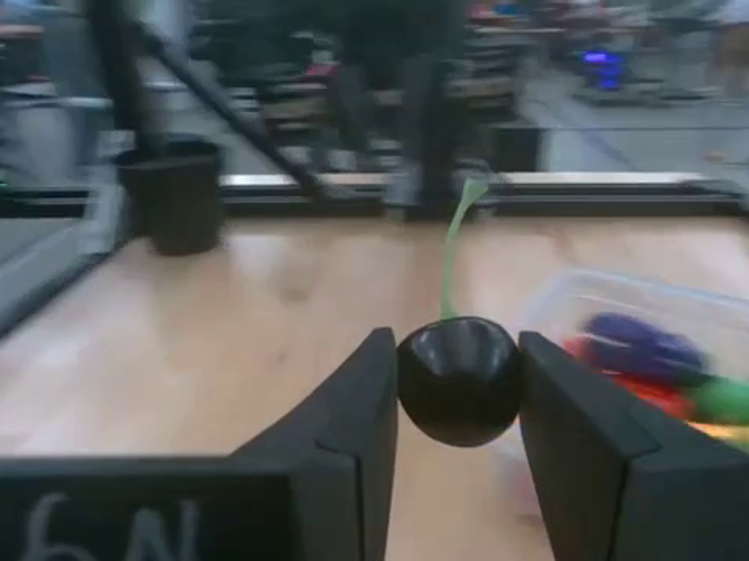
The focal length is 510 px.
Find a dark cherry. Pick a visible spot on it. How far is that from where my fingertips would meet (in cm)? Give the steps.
Where the fingertips would meet: at (460, 364), depth ≈ 10.9 cm
Dark cherry: at (456, 356), depth ≈ 9.7 cm
Ahead = object depth - fingertip depth = 9.7 - 10.9 = -1.2 cm
Right of the fingertips ≈ -0.2 cm
Down from the fingertips ≈ -0.4 cm
Straight-line distance = sqrt(ahead^2 + right^2 + down^2) = sqrt((-1.2)^2 + (-0.2)^2 + (-0.4)^2) = 1.3 cm
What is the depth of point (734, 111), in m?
4.410
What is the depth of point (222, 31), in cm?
200.8
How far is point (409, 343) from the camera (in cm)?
10.2
